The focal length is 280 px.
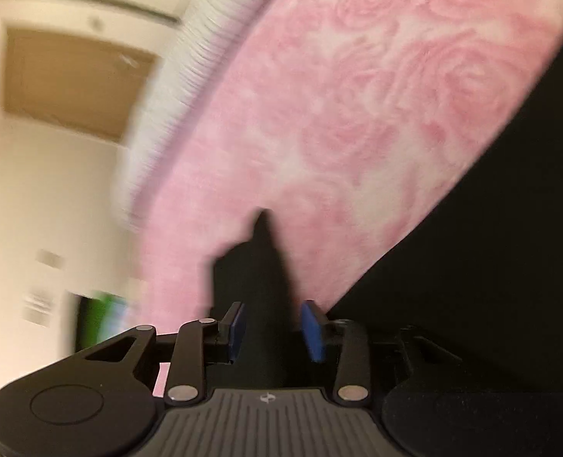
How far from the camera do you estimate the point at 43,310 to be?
1.198 meters

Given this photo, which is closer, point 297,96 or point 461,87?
point 461,87

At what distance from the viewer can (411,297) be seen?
0.376 feet

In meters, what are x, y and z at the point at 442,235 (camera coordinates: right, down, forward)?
(0.074, 0.002, 0.117)

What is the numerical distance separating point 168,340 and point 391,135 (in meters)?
0.167

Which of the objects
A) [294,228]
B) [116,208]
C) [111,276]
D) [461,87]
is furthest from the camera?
[111,276]

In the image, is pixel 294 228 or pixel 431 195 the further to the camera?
pixel 294 228

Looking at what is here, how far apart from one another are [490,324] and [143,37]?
2.203 meters

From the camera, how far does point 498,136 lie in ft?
0.341

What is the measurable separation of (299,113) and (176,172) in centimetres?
50.0

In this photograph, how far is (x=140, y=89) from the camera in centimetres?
180.6

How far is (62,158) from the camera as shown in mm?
1748

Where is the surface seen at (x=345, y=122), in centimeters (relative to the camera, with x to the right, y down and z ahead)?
(5.0, -8.1, 20.7)

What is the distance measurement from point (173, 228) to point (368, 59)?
18.91 inches

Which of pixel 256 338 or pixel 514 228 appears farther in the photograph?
pixel 256 338

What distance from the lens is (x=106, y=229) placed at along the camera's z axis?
1.726 metres

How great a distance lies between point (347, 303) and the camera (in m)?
0.152

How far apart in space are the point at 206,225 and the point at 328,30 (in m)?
0.300

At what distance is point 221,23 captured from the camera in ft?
1.683

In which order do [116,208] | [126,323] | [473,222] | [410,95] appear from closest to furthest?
[473,222] < [410,95] < [126,323] < [116,208]

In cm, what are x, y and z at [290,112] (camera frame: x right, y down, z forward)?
(1.0, -12.1, 28.2)

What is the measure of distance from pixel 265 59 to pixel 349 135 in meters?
0.277

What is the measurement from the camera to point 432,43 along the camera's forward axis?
0.492 feet
